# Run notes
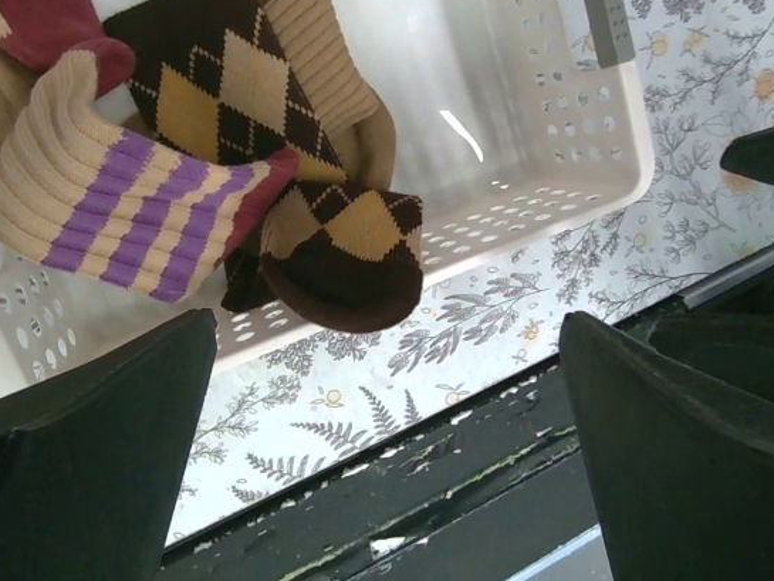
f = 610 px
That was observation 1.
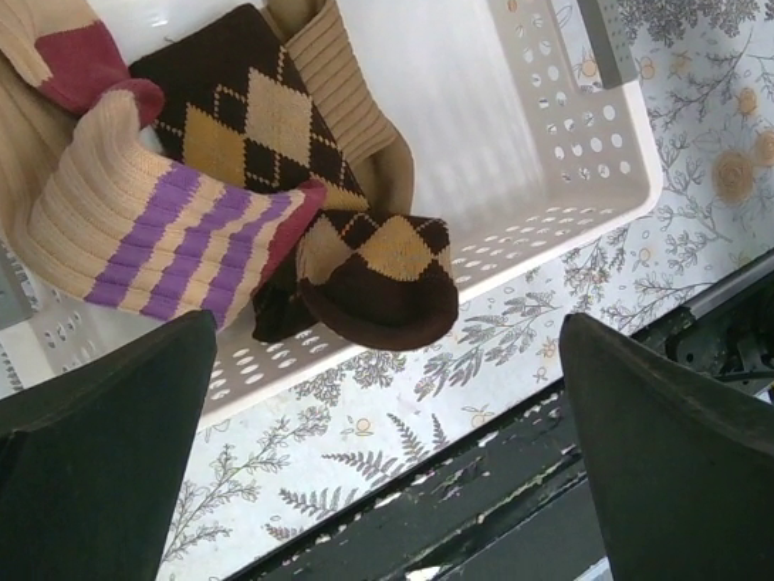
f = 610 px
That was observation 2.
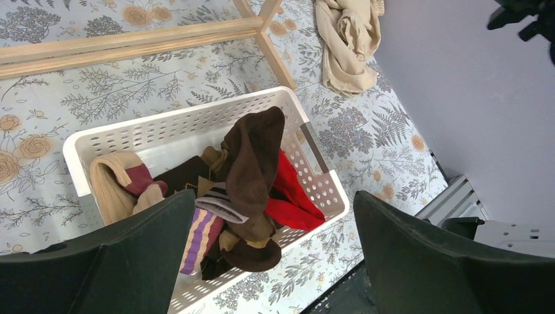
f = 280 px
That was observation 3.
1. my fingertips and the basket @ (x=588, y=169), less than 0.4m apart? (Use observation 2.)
yep
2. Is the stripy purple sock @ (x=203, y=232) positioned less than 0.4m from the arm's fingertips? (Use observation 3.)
yep
